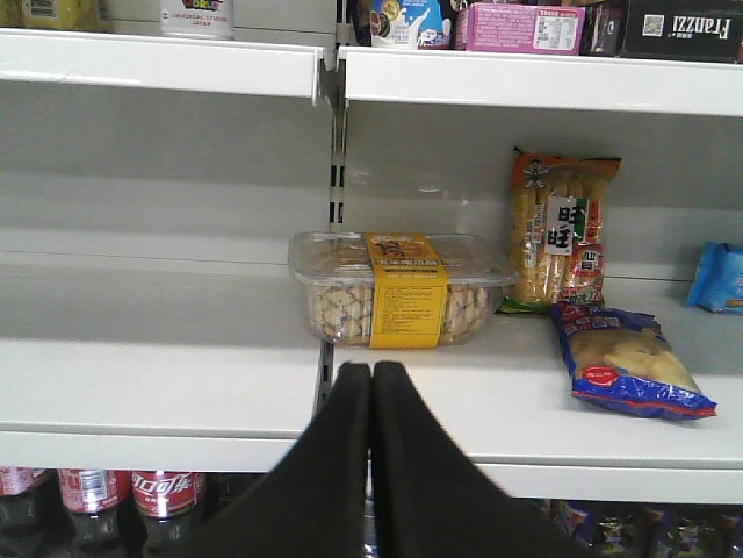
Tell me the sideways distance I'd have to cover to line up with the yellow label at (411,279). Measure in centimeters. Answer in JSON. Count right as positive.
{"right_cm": 4.2}
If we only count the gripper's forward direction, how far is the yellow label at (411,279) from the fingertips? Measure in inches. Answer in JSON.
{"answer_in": 16.3}
